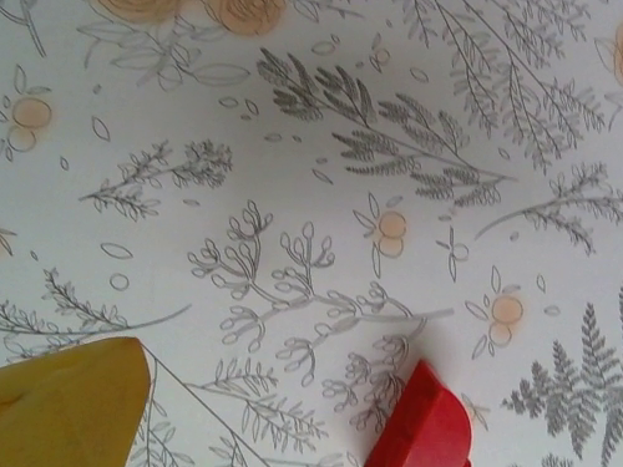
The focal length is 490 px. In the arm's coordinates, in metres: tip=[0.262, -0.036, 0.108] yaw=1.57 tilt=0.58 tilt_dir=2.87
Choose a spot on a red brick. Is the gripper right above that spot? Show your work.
Red brick: at (420, 433)
Spot straight below the gripper: (343, 296)
Offset right in the picture ≈ 0.022 m
Offset up in the picture ≈ -0.041 m
Picture right, in the arm's axes = (cos(yaw), sin(yaw)) = (cos(1.57), sin(1.57)) = (0.001, 1.000)
Picture up, in the arm's axes = (-sin(yaw), cos(yaw)) = (-1.000, 0.001)
Move = offset right · picture right + offset up · picture up = 0.022 · (0.001, 1.000) + (-0.041) · (-1.000, 0.001) = (0.041, 0.022) m
New position = tip + move = (0.262, -0.036) + (0.041, 0.022) = (0.303, -0.014) m
Distance to move = √(0.041² + 0.022²) = 0.047 m
Lined up (within 0.02 m)? 0.047 ≥ 0.02, so no
